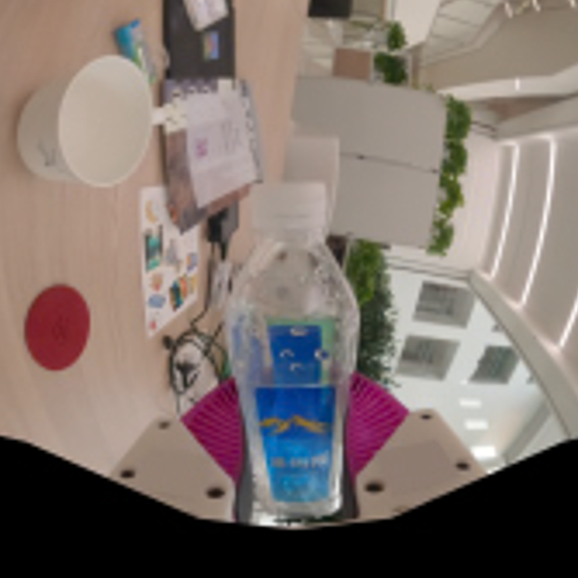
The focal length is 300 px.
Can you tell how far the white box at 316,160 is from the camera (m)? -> 0.922 m
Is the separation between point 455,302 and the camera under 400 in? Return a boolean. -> true
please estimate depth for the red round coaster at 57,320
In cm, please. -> 22.2 cm
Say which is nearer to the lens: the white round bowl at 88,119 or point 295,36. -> the white round bowl at 88,119
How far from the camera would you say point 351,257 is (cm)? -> 307.9 cm
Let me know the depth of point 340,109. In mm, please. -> 2453 mm
